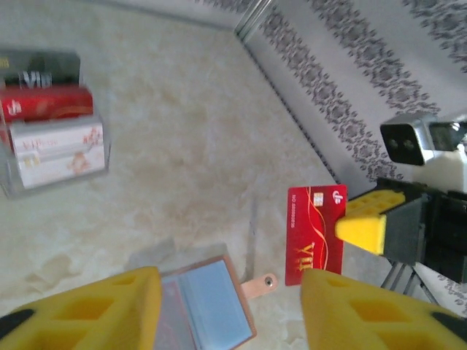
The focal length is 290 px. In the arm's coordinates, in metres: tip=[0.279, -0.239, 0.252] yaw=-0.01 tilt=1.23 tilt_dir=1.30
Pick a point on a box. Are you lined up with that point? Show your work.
Box: at (51, 138)
Going straight down, the gripper lands: below the image
Offset right in the image: about -0.089 m
Offset up in the image: about 0.177 m
Image right, in the arm's axes = (cos(yaw), sin(yaw)) = (cos(-0.01), sin(-0.01)) = (1.000, -0.010)
Image up, in the arm's axes = (-sin(yaw), cos(yaw)) = (0.010, 1.000)
Move = offset right * image right + offset up * image up = -0.089 * (1.000, -0.010) + 0.177 * (0.010, 1.000) = (-0.087, 0.178) m
Target = tip + move = (0.279, -0.239) + (-0.087, 0.178) = (0.192, -0.061) m
Length of the move = sqrt((-0.087)^2 + 0.178^2) = 0.198 m
Lined up (within 0.02 m)? 0.198 >= 0.02, so no
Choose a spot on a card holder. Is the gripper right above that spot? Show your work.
Card holder: at (211, 299)
Going straight down, the gripper lands: below the image
Offset right in the image: about 0.131 m
Offset up in the image: about 0.071 m
Image right, in the arm's axes = (cos(yaw), sin(yaw)) = (cos(-0.01), sin(-0.01)) = (1.000, -0.010)
Image up, in the arm's axes = (-sin(yaw), cos(yaw)) = (0.010, 1.000)
Move = offset right * image right + offset up * image up = 0.131 * (1.000, -0.010) + 0.071 * (0.010, 1.000) = (0.132, 0.070) m
Target = tip + move = (0.279, -0.239) + (0.132, 0.070) = (0.411, -0.169) m
Length of the move = sqrt(0.132^2 + 0.070^2) = 0.149 m
Lined up (within 0.02 m)? 0.149 >= 0.02, so no
